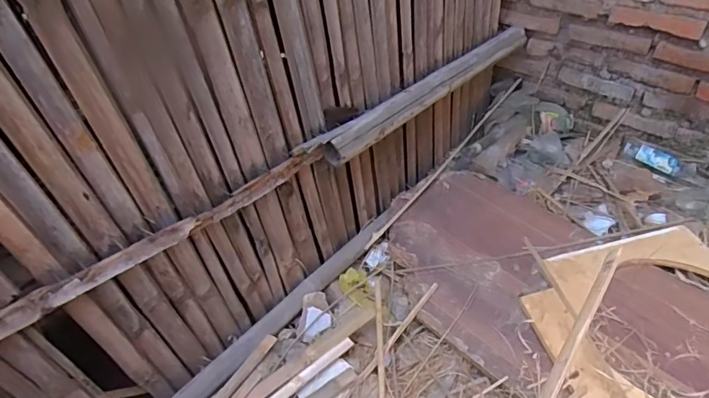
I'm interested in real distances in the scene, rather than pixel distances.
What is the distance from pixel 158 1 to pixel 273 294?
0.56 meters

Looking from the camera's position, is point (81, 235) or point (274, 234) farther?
point (274, 234)

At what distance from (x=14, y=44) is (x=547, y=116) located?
48.04 inches

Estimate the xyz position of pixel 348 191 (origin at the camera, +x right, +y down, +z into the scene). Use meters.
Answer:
(-0.012, -0.017, 1.046)

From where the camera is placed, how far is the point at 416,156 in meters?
1.22

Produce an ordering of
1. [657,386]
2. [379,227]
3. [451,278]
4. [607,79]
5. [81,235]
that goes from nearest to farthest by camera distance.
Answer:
[81,235] < [657,386] < [451,278] < [379,227] < [607,79]

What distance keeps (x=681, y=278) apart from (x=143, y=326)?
39.18 inches

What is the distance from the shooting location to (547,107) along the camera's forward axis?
1.31m

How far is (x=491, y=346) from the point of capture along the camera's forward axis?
846 millimetres

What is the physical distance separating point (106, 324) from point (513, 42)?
43.70 inches

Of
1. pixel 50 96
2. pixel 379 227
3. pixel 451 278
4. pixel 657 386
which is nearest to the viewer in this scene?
pixel 50 96

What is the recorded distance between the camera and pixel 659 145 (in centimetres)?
119.3

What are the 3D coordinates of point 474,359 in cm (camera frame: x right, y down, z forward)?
(21.9, 29.2, 84.1)

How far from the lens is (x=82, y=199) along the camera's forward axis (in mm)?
647

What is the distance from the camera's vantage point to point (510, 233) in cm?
102.5

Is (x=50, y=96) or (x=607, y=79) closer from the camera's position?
(x=50, y=96)

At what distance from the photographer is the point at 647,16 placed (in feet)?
3.57

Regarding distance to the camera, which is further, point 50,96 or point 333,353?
point 333,353

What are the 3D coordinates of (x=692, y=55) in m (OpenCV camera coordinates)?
(0.777, -0.331, 1.061)

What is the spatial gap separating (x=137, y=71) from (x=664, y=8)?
43.30 inches

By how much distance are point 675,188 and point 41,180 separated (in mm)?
1284

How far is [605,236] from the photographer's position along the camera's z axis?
102.0 centimetres

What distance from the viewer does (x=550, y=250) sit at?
0.97m
